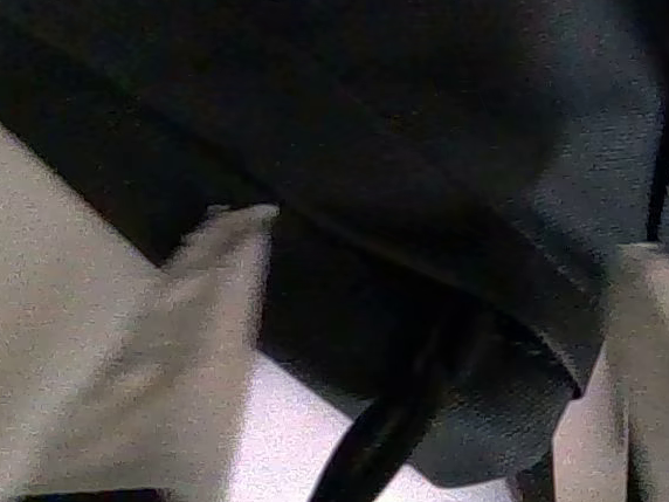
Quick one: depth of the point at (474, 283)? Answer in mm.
Its depth is about 130mm.
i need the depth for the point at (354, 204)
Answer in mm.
I'd say 131mm.
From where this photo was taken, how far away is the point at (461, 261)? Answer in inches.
Roughly 5.2in from the viewpoint.
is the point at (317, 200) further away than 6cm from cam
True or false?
true
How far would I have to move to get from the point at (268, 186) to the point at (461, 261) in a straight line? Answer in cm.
Estimated: 3.6cm.
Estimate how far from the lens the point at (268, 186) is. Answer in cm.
12.9cm, roughly.
